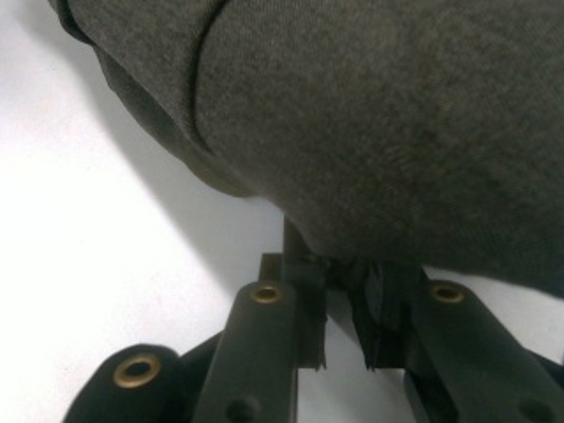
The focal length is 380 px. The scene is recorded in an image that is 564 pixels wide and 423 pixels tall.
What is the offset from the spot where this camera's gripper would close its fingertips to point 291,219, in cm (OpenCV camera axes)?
(-1.0, -0.5, -3.9)

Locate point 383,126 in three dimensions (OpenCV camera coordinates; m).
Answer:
(0.018, -0.015, 0.068)

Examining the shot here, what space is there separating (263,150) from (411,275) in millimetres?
41

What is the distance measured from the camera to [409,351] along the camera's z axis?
0.226 ft

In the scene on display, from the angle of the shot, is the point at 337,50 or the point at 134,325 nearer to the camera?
the point at 337,50

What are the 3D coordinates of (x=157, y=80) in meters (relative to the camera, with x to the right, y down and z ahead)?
(-0.025, -0.026, 0.077)

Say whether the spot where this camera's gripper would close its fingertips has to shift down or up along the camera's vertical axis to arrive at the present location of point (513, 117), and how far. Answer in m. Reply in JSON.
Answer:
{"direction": "up", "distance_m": 0.021}

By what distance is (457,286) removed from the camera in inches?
3.01

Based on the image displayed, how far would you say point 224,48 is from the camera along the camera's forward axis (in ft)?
0.216

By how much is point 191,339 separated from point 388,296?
0.291 feet

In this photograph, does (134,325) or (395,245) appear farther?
(134,325)

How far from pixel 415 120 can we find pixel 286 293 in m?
0.040

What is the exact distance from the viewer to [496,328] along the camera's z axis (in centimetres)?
6.3

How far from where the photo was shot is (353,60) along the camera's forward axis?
2.79 inches

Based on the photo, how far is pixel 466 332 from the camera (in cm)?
6.3

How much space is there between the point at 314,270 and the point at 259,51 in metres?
0.046

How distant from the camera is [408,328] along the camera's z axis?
2.74 inches

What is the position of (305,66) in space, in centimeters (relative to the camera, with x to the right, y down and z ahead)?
(0.5, -2.8, 7.4)

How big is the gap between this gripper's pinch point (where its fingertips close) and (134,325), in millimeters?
85

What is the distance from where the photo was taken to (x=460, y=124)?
0.061 metres

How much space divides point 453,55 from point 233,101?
0.127 feet

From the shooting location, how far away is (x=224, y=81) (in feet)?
0.220

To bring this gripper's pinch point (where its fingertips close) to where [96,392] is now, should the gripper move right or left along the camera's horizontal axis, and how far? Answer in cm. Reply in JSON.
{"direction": "left", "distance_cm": 3.9}

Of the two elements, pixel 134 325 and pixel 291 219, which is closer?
pixel 291 219
